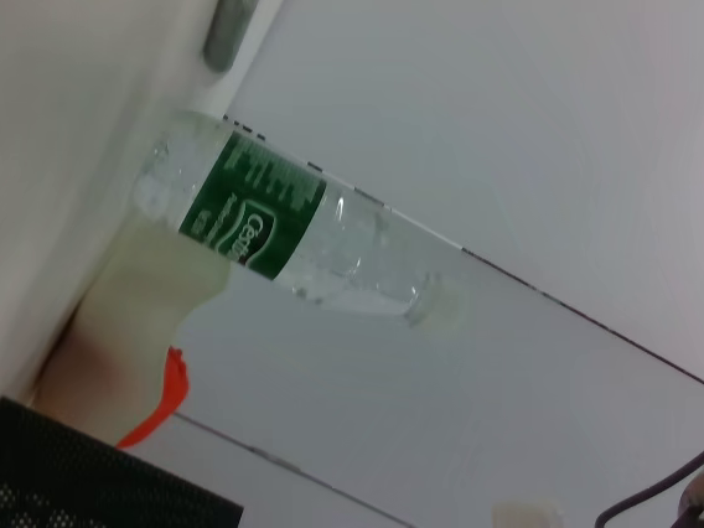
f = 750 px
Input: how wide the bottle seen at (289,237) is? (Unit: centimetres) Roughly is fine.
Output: Something like 6 cm.
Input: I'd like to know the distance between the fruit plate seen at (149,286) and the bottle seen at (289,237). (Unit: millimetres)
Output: Approximately 82 mm.
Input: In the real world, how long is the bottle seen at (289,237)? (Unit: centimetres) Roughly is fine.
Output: 17 cm end to end.
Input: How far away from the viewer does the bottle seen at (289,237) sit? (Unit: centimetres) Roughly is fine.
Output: Around 36 cm.
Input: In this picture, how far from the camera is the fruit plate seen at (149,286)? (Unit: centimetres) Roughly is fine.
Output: Close to 38 cm.
